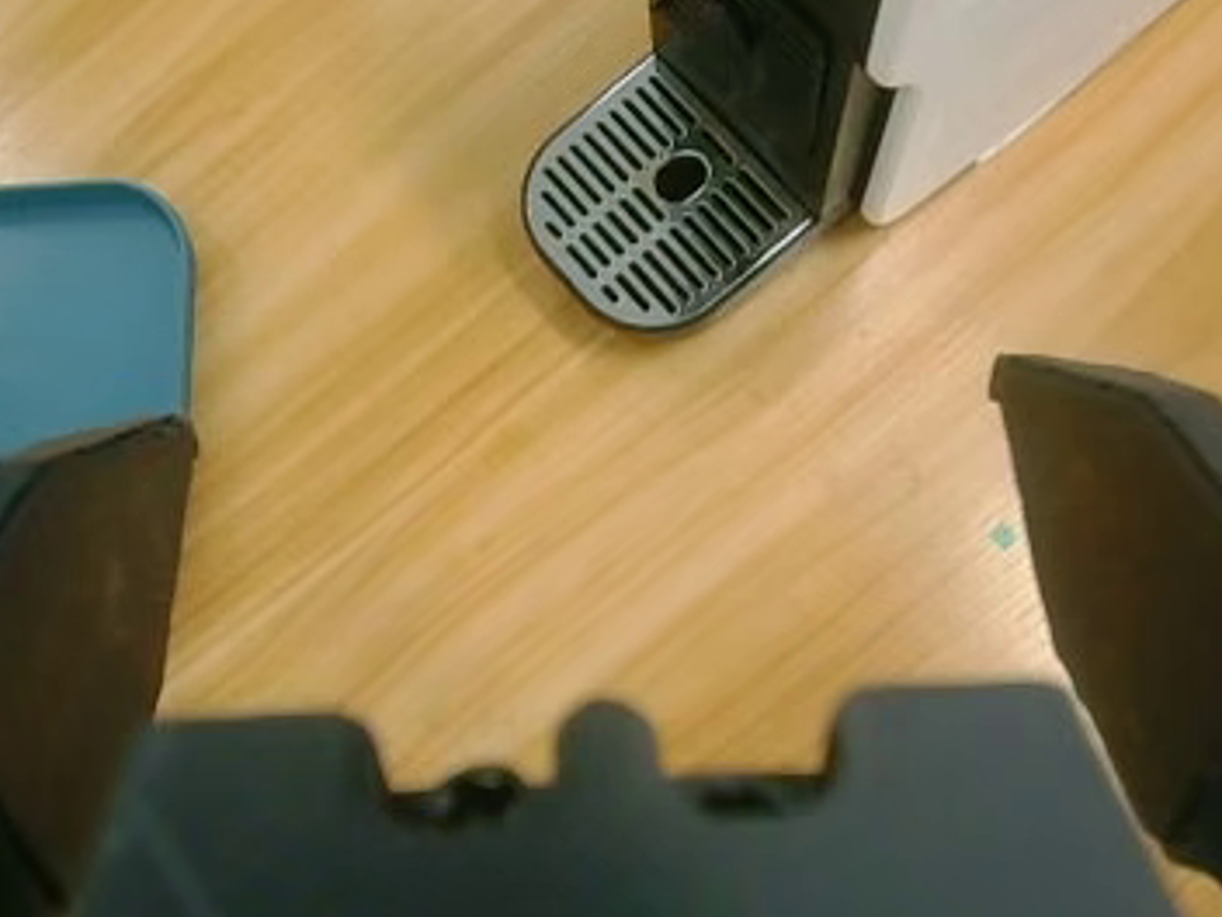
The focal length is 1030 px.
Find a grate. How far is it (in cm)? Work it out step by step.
Position in the image: (647, 203)
Edge pixels: (574, 122), (730, 295)
Apparent size = sqrt((730 - 574)^2 + (295 - 122)^2) = 233 px
Real size: about 8.2 cm
Distance = focal length * real size / apparent size = 1030 * 8.2 / 233 = 36.2 cm
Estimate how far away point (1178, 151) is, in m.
0.353
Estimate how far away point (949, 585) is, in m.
0.337
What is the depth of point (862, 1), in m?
0.230
